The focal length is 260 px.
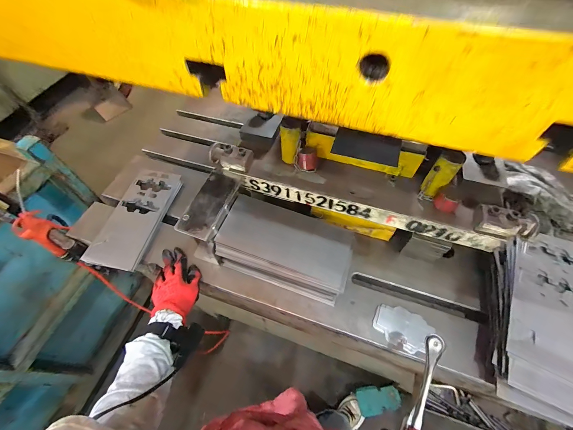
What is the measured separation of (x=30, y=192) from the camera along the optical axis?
2.583 ft

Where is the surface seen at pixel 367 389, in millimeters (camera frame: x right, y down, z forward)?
(341, 738, 1116)

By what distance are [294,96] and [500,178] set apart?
0.50m

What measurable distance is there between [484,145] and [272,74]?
0.19m

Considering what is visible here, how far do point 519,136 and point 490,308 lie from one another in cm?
45.2

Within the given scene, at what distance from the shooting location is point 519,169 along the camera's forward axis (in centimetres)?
67.4

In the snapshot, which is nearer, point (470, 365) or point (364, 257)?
point (470, 365)

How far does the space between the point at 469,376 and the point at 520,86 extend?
0.51 meters

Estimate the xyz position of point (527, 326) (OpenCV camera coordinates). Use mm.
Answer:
(418, 194, 459)

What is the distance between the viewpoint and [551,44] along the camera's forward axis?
155mm

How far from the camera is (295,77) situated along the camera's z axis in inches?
8.77

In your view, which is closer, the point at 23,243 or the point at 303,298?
the point at 303,298

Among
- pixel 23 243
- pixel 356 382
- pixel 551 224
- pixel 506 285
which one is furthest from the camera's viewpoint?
pixel 356 382

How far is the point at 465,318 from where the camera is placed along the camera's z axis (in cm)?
53.8

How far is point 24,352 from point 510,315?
4.558 feet

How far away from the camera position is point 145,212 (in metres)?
0.67

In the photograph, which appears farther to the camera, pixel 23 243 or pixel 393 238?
pixel 23 243

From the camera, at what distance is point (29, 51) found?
503 mm

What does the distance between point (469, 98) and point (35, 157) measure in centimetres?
103.3

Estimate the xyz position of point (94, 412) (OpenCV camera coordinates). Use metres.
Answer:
(-0.262, 0.269, 0.360)

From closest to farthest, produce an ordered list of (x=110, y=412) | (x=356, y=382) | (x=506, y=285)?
1. (x=110, y=412)
2. (x=506, y=285)
3. (x=356, y=382)

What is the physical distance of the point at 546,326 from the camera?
45.7cm

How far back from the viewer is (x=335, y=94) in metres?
0.22
